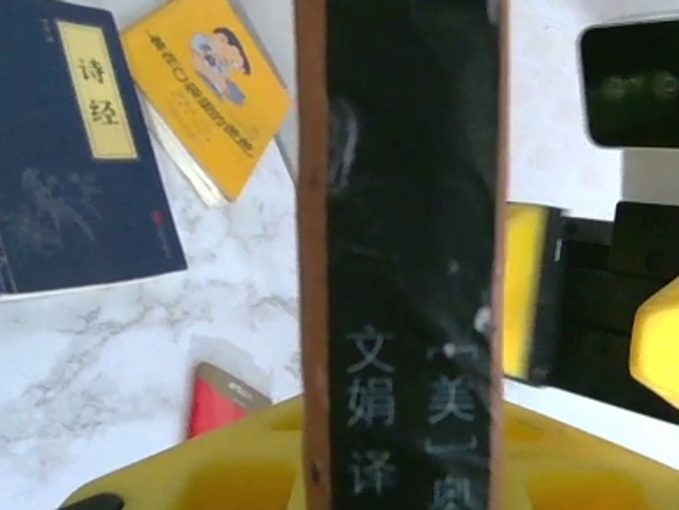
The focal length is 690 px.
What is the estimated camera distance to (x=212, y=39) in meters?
0.608

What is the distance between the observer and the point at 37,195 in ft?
1.262

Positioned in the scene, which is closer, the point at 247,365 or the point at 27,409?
the point at 27,409

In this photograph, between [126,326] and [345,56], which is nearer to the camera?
[345,56]

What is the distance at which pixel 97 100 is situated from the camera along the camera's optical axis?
442 mm

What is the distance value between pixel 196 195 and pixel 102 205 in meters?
0.122

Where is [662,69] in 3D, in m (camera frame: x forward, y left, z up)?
(0.202, -0.101, 0.058)

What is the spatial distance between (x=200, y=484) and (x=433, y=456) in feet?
0.115

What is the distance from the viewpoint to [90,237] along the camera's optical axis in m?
0.404

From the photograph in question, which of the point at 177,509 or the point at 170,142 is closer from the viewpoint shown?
the point at 177,509

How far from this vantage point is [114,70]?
45.7cm

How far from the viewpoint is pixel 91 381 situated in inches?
15.33

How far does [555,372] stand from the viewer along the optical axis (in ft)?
0.779

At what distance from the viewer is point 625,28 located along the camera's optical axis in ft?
0.677

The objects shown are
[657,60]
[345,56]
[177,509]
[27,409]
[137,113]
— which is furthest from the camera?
[137,113]

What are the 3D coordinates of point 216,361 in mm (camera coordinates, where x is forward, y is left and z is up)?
(486, 84, -73)

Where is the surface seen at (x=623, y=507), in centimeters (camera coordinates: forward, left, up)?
(6.6, -2.8, -2.5)

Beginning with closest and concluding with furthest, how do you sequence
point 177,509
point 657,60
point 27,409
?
point 177,509, point 657,60, point 27,409

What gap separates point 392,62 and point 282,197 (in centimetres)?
61.6

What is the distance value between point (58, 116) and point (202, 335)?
0.553 feet

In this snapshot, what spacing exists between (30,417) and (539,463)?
332mm

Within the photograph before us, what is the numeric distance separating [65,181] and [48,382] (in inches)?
4.48

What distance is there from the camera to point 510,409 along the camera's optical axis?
3.26 inches
